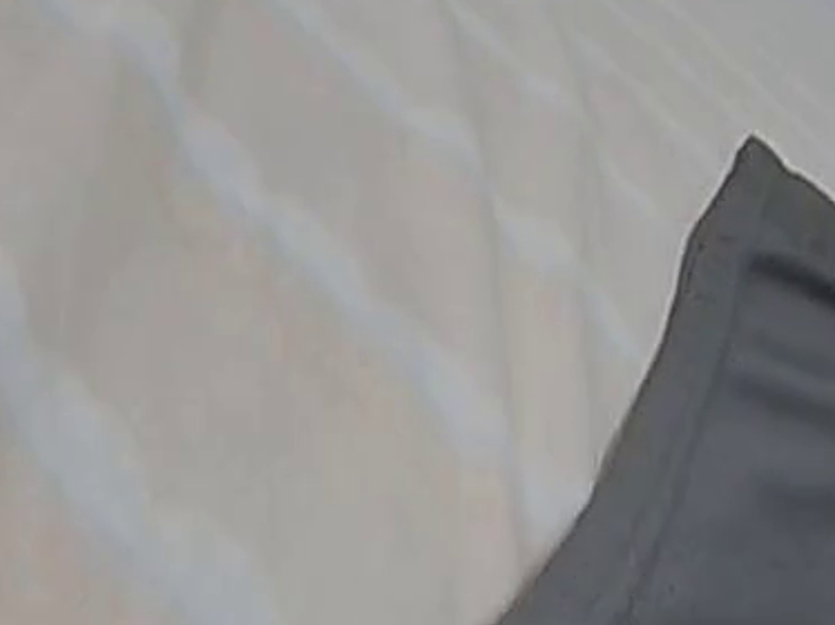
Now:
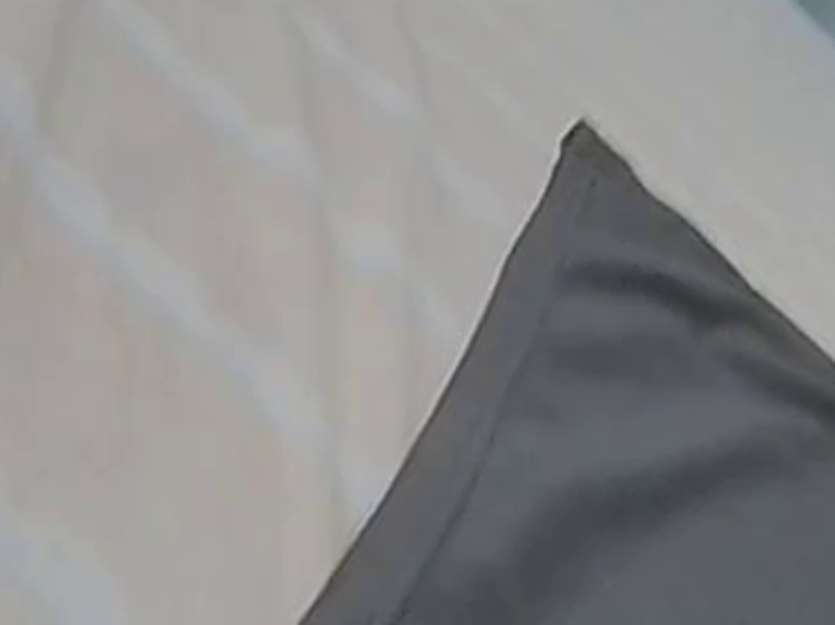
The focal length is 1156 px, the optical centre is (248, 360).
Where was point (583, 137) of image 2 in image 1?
[755, 149]
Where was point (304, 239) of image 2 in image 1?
[471, 226]
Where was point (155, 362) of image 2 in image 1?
[315, 343]
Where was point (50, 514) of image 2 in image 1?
[196, 508]
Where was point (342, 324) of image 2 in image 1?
[515, 320]
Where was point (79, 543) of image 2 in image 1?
[229, 545]
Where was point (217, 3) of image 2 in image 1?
out of view
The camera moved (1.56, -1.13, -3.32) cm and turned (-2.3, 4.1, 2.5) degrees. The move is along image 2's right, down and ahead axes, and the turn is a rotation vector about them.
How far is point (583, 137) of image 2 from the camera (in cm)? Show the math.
In image 1: (755, 149)
Lens distortion: too large to triangulate
Estimated depth ≈ 43.1 cm
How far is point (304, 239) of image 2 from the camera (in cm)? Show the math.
In image 1: (471, 226)
Lens distortion: small
With the camera's turn undone = (471, 226) rotated by (2.3, -4.1, -2.5) degrees = (380, 173)
Shift in x = 380 - 304 = 76 px
Pixels from centre = 380 - 248 = 132 px
Depth = (focal length · move right - pixels from centre · move ahead) / shift = (1156 · 1.56 - 132 · (-3.32)) / 76 = (1803.36 - (-438.24)) / 76 = 2241.6 / 76 = 29.5 cm
